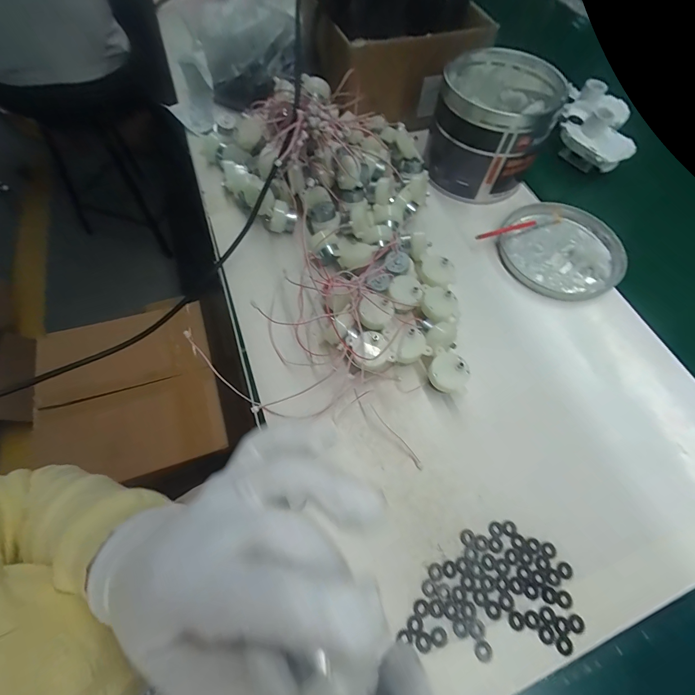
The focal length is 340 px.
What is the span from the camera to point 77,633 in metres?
0.184

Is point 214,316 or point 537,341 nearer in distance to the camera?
point 537,341

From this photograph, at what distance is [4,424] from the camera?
34.88 inches

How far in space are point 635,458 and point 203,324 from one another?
62.9cm

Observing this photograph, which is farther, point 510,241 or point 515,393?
point 510,241

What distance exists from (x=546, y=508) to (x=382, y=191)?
13.56 inches

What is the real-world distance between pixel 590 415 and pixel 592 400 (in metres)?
0.014

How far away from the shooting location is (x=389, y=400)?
0.968 ft

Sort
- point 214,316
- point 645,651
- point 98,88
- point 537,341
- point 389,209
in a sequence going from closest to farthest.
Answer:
point 645,651 < point 537,341 < point 389,209 < point 214,316 < point 98,88

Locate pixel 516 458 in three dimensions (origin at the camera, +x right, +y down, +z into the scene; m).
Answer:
(0.140, 0.092, 0.284)

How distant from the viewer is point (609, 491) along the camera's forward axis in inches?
10.79

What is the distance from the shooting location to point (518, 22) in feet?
3.898

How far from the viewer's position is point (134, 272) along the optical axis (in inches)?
55.48

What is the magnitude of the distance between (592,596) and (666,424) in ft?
0.532

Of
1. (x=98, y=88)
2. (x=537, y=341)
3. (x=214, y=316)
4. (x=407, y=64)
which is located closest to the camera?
(x=537, y=341)

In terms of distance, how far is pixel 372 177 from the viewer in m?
0.392

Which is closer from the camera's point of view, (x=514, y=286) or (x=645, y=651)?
(x=645, y=651)

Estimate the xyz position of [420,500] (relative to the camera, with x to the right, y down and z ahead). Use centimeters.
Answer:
(5.6, 11.7, 26.4)

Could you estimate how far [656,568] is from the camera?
0.249 metres

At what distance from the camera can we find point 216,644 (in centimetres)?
12.3

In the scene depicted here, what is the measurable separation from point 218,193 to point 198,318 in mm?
272

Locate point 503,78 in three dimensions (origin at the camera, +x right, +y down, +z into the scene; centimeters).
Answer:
(18.4, -31.7, 40.5)

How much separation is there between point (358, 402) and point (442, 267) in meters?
0.158
